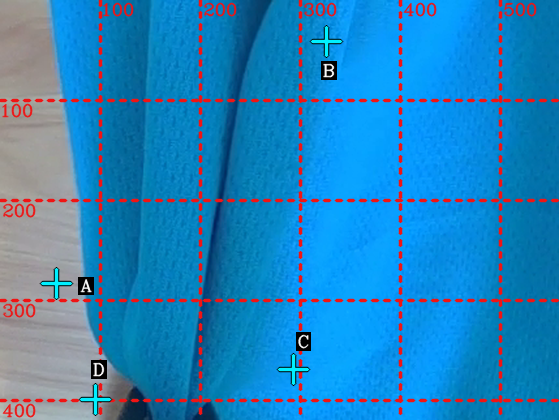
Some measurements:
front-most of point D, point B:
Point B.
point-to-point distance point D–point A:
3.1 cm.
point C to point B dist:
6.5 cm.
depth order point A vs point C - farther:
Point A.
